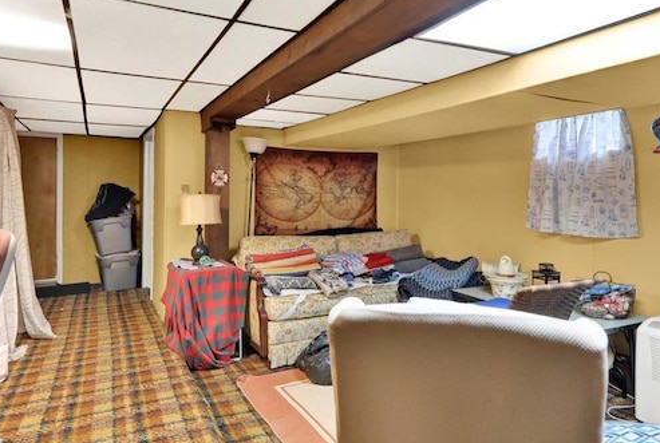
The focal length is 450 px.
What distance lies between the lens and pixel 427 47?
2084 mm

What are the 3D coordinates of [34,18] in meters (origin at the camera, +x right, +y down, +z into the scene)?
(-1.23, -0.85, 1.92)

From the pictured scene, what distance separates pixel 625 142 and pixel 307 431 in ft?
9.11

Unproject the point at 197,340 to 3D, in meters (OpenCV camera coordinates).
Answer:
(-0.98, 0.89, 3.40)

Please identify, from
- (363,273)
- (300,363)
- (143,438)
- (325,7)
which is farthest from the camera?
(363,273)

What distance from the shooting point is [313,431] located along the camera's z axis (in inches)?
99.8

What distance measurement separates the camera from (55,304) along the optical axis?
514 cm

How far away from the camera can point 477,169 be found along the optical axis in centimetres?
420

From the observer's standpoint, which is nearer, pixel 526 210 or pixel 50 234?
pixel 526 210

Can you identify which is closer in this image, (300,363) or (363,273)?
(300,363)

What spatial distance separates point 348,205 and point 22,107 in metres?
3.19

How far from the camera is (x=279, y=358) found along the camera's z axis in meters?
3.44

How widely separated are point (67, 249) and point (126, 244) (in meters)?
0.80

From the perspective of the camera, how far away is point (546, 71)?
2.03m

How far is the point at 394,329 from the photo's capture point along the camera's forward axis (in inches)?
39.4

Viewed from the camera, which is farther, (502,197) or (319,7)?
(502,197)

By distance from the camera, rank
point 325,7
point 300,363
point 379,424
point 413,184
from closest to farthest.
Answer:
point 379,424, point 325,7, point 300,363, point 413,184

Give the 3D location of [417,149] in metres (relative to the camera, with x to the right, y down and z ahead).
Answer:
(1.01, -0.84, 5.09)

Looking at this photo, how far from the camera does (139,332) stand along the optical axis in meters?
4.10

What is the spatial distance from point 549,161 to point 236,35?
8.46 ft

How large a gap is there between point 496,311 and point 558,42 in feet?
5.12

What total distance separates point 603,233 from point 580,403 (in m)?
2.59

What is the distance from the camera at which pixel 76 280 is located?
5.99m
